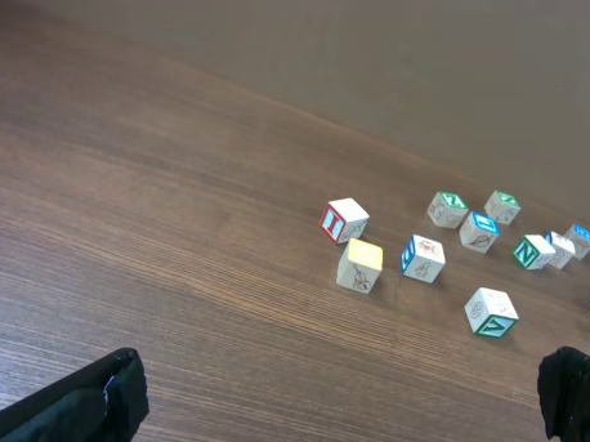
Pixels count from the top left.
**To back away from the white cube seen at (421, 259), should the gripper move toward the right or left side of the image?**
left

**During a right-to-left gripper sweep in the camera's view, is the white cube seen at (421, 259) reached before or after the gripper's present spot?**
before

